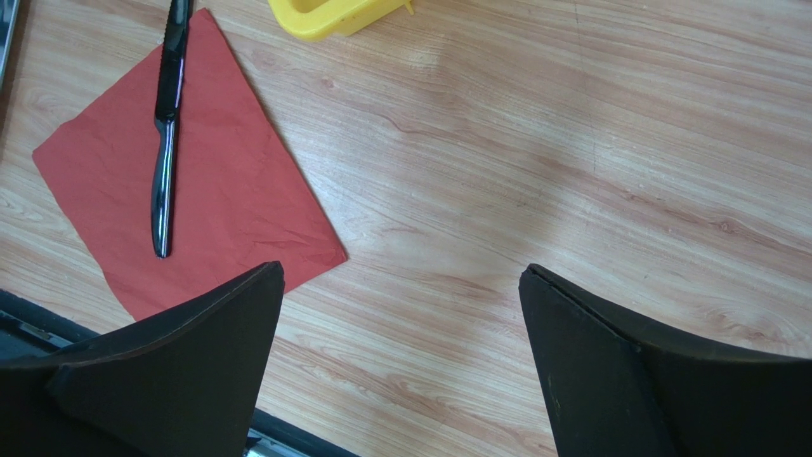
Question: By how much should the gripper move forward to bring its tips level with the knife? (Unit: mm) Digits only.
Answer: 160

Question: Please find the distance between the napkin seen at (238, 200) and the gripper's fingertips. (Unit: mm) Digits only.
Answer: 197

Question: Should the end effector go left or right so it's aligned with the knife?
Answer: left

